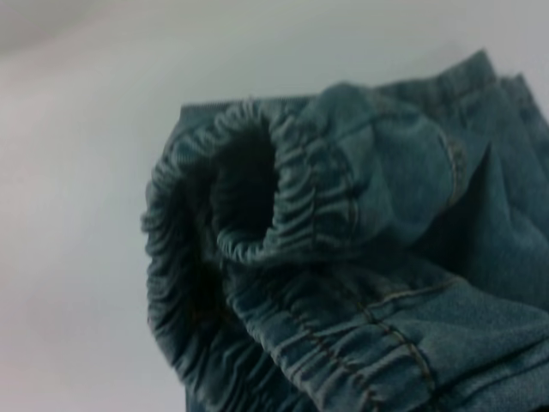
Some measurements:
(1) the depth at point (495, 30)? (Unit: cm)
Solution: 30 cm
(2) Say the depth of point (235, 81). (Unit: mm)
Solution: 301 mm
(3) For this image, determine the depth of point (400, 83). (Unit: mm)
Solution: 287 mm
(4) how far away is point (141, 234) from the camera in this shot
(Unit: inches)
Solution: 11 in
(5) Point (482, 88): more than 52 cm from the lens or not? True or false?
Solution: false
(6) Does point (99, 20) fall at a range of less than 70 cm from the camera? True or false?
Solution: true
